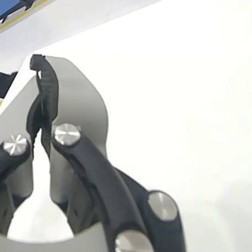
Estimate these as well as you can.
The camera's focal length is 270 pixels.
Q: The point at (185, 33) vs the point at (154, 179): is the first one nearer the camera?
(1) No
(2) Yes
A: 1
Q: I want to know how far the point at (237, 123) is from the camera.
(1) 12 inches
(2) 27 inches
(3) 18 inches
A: 1
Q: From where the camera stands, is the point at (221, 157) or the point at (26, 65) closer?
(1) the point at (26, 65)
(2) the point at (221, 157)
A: 2
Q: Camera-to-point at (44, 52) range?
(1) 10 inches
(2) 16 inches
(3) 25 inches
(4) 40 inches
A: 3
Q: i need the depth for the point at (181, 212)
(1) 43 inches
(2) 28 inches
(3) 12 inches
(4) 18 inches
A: 3
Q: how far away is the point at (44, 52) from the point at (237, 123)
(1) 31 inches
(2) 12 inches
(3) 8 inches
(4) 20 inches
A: 4
